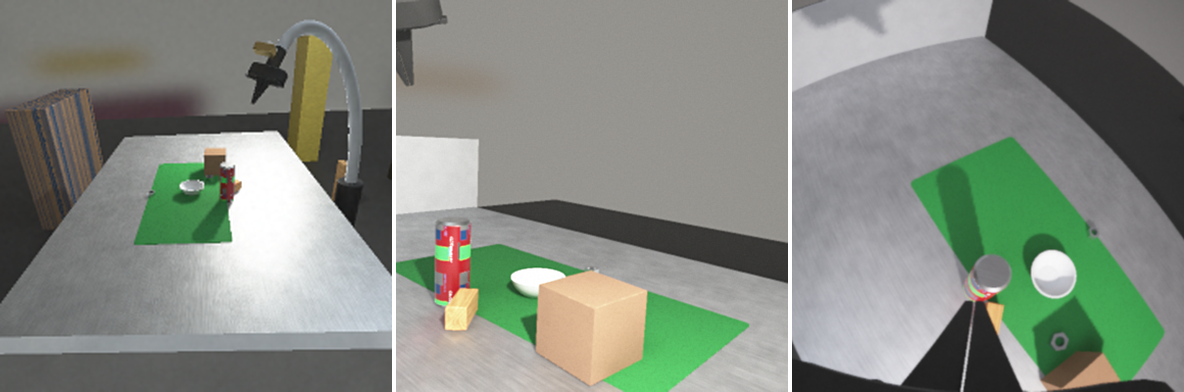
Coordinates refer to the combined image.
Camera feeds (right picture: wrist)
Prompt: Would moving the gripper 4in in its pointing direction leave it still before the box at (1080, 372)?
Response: Yes.

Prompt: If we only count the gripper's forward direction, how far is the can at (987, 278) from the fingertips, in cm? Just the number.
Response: 19.2

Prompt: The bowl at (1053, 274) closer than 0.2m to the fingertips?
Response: No.

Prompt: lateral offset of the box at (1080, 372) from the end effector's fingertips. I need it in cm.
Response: 15.1 to the right

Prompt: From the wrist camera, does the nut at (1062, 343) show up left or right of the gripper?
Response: right

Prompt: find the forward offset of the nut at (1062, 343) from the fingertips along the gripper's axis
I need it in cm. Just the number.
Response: 25.7

